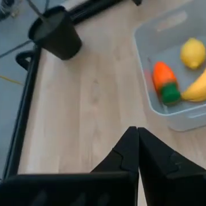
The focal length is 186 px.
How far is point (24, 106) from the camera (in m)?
0.475
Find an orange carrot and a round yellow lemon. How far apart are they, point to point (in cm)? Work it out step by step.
Orange carrot: at (165, 81), depth: about 29.6 cm
Round yellow lemon: at (192, 51), depth: about 29.7 cm
Difference in the image plane: about 6.5 cm
Depth difference = 29.7 - 29.6 = 0.1 cm
Straight-line distance = sqrt(difference in the image plane^2 + depth difference^2) = sqrt(6.5^2 + 0.1^2) = 6.5 cm
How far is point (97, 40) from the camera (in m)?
0.496
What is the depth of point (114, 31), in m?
0.483
